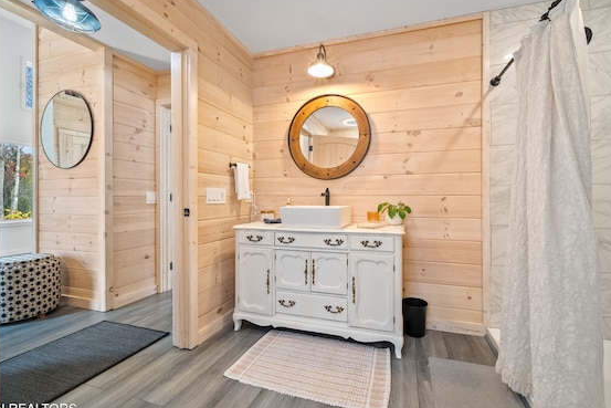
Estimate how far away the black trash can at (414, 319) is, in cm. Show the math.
Edge pixels: (414, 297), (414, 337)
Real size ≈ 31.5 cm
Apparent size = 337 - 297 = 40 px
Focal length ≈ 270 px
Distance = focal length * real size / apparent size = 270 * 31.5 / 40 = 212.6 cm
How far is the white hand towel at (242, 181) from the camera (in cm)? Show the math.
Edge pixels: (240, 162), (243, 200)
Real size ≈ 33.7 cm
Apparent size = sqrt((243 - 240)^2 + (200 - 162)^2) = 38 px
Distance = focal length * real size / apparent size = 270 * 33.7 / 38 = 239.4 cm
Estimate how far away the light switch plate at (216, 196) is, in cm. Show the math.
Edge pixels: (205, 195), (227, 195)
Real size ≈ 17.7 cm
Apparent size = 227 - 205 = 22 px
Distance = focal length * real size / apparent size = 270 * 17.7 / 22 = 217.2 cm
